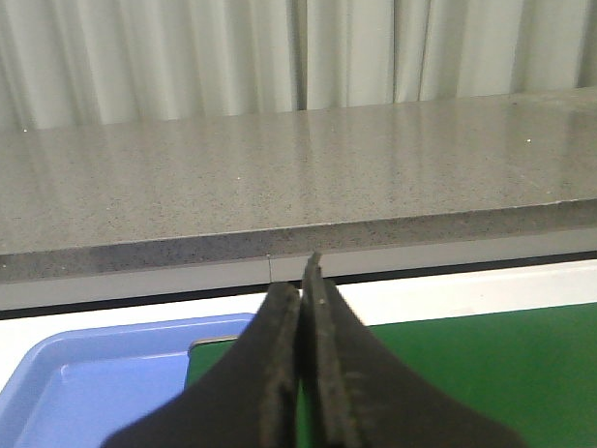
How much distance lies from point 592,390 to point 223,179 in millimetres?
570

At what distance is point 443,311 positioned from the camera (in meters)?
0.583

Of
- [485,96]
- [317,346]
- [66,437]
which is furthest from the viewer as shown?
[485,96]

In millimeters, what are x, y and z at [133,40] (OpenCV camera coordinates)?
(-386, -429, 1099)

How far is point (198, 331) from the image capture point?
54.1cm

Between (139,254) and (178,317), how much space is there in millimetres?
93

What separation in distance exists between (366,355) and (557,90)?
130.4cm

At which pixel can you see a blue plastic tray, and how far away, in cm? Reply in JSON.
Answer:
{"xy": [76, 388], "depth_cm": 51.0}

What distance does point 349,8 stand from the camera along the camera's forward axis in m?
1.071

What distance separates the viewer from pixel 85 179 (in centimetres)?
81.7

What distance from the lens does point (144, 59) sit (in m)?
1.112

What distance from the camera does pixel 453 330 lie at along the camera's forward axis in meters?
0.445

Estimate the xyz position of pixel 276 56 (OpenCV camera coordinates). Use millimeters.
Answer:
(-53, -397, 1110)

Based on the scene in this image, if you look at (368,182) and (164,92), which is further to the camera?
(164,92)

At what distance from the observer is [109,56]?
3.610 feet

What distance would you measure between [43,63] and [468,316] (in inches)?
42.68

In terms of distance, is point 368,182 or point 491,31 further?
point 491,31

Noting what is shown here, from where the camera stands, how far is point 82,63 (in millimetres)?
1111
